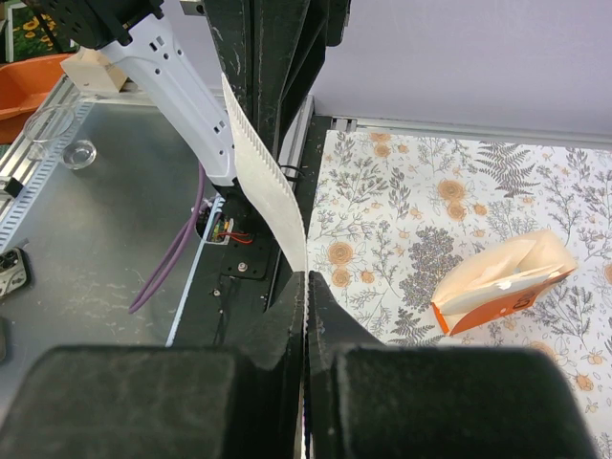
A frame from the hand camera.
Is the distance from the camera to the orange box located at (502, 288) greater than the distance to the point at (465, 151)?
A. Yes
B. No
B. No
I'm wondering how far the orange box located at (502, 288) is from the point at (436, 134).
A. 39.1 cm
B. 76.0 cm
A. 39.1 cm
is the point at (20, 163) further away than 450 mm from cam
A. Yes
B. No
A. Yes
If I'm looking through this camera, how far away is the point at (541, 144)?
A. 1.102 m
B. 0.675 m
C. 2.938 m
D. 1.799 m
B. 0.675 m
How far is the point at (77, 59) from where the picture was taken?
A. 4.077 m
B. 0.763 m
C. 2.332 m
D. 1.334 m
B. 0.763 m
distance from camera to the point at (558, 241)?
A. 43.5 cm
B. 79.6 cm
A. 43.5 cm
